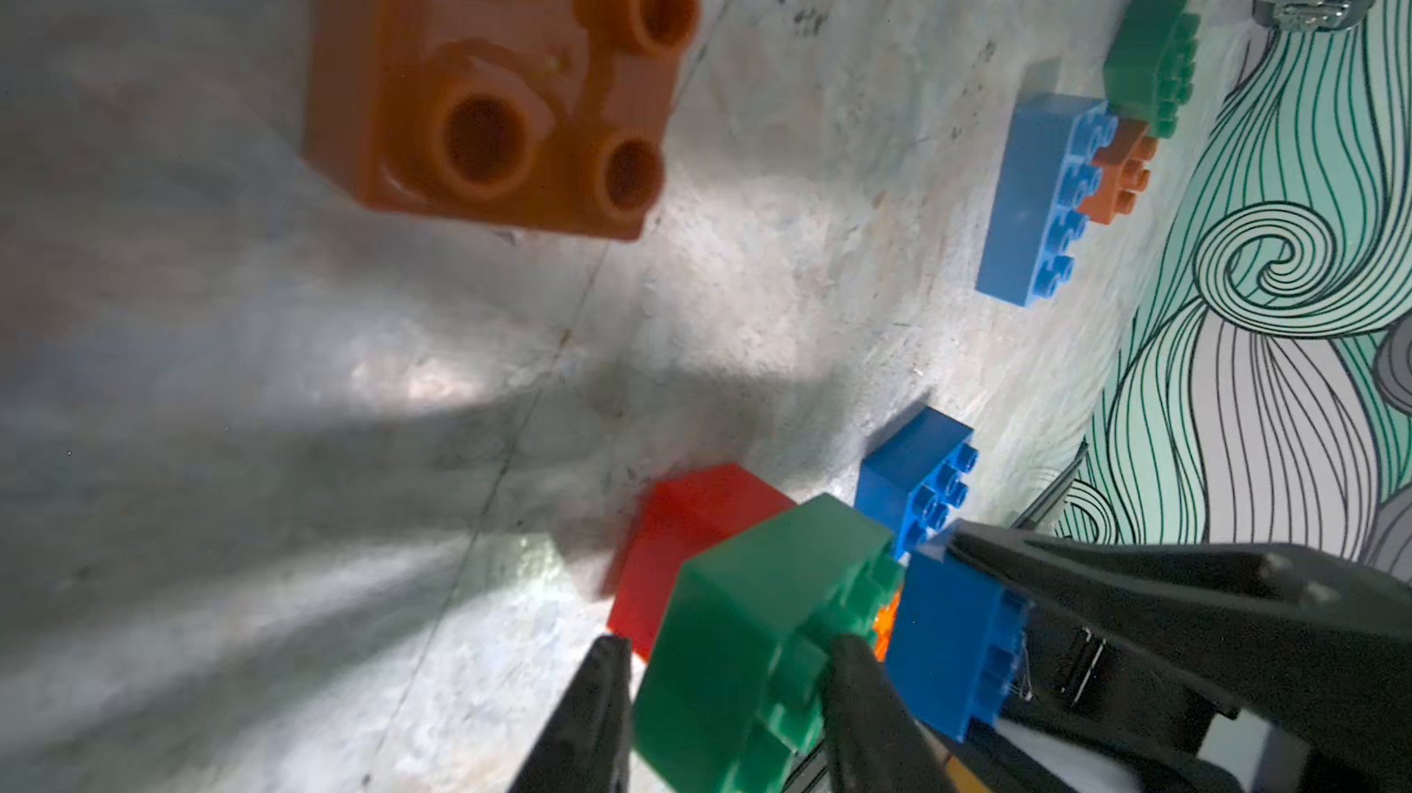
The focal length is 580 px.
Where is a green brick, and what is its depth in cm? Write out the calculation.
Pixel: (800, 583)
Opposite edges: (675, 789), (835, 499)
Size in pixels = √((835 − 675)² + (789 − 499)²) = 331 px
Real size ≈ 5.9 cm
Depth = focal length × real size ÷ size in pixels = 580 × 5.9 ÷ 331 = 10.3 cm
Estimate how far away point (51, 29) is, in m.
0.048
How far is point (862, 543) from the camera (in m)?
0.119
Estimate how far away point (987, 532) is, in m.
0.145
